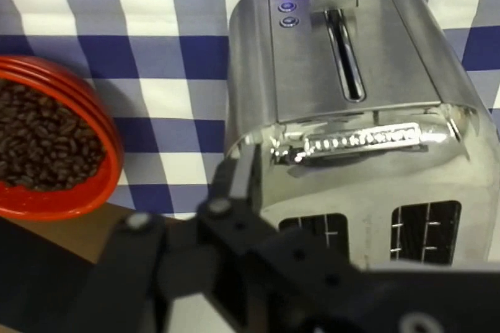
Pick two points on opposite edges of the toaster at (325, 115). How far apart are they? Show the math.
Real size ≈ 13.9 cm
Edge pixels: (227, 113), (492, 121)
Size in the image = √((492 − 227)² + (121 − 113)²) = 265 px
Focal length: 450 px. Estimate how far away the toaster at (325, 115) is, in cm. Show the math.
Depth = focal length × real size ÷ size in the image = 450 × 13.9 ÷ 265 = 23.6 cm
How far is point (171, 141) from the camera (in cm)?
43.3
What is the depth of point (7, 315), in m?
0.640
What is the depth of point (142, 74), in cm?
38.9
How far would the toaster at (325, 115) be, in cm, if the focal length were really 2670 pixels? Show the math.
Depth = focal length × real size ÷ size in the image = 2670 × 13.9 ÷ 265 = 140.0 cm
